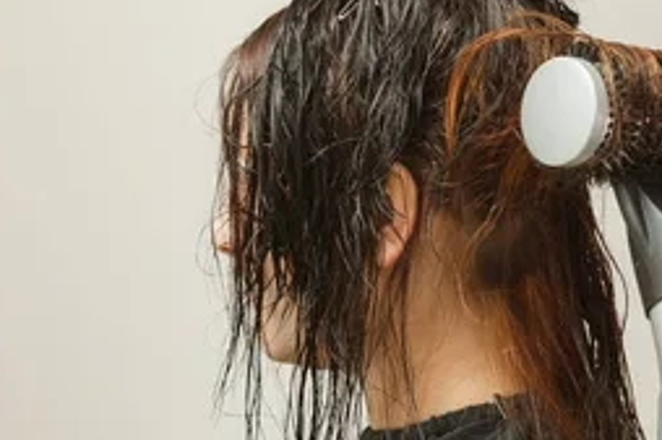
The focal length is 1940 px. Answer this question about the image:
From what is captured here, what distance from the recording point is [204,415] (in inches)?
96.9

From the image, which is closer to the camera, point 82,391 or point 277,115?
point 277,115

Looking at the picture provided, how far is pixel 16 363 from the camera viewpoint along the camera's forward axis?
2573 mm

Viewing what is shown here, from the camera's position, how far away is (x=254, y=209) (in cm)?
129

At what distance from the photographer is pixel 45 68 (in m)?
2.51

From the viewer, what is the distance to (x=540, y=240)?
129 cm

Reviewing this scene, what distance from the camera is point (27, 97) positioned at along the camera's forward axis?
8.29 feet

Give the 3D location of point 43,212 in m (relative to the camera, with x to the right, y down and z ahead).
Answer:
(-0.38, -0.01, 2.53)

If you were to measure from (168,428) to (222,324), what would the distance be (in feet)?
0.54

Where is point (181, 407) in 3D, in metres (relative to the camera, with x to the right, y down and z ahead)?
(-0.19, 0.24, 2.47)

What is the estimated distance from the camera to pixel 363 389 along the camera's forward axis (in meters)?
1.34

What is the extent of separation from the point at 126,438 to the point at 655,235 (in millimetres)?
1594

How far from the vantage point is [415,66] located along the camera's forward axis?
1.22m

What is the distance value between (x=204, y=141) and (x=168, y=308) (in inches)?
8.7

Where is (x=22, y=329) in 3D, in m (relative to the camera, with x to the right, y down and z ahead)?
(-0.41, 0.15, 2.56)

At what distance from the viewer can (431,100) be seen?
4.04 feet

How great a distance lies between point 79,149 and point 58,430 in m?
0.38

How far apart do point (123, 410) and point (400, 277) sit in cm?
128

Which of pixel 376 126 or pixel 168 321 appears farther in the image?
pixel 168 321

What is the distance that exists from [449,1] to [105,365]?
1361mm

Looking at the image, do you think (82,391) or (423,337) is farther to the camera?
(82,391)
